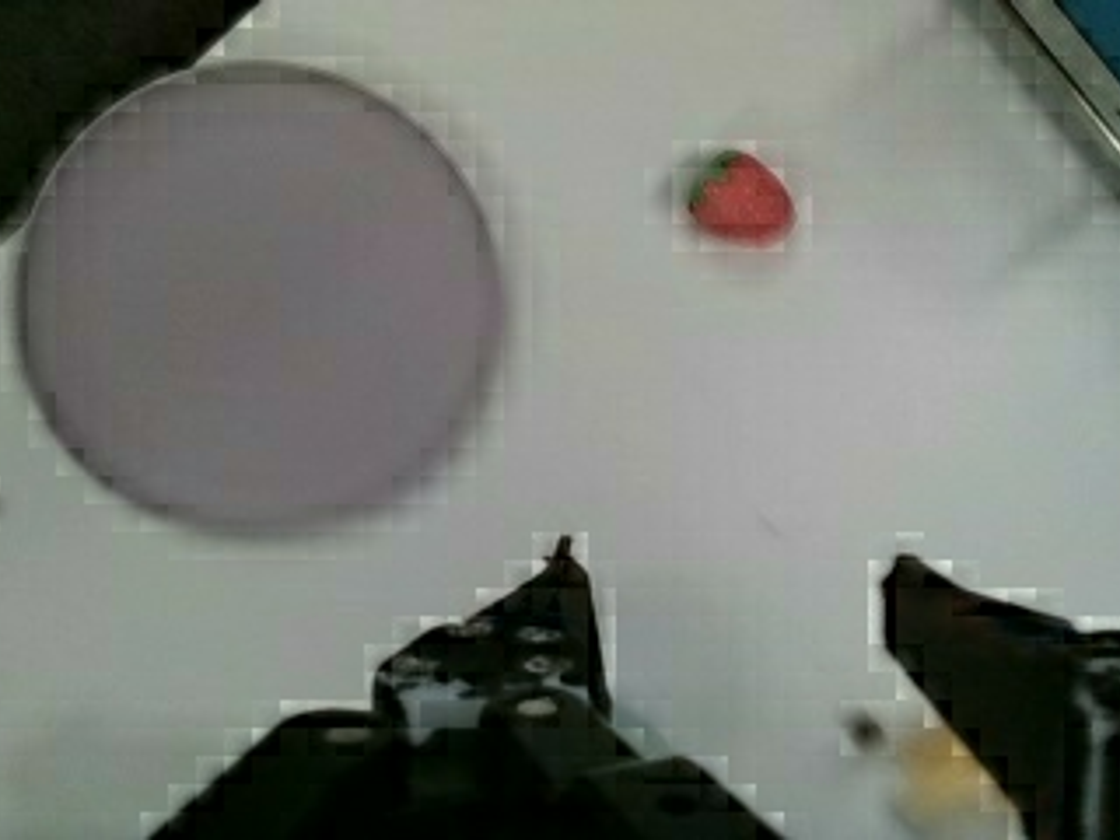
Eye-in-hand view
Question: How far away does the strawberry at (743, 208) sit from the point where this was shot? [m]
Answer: 0.522 m

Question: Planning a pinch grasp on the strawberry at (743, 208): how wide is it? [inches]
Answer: 1.9 in

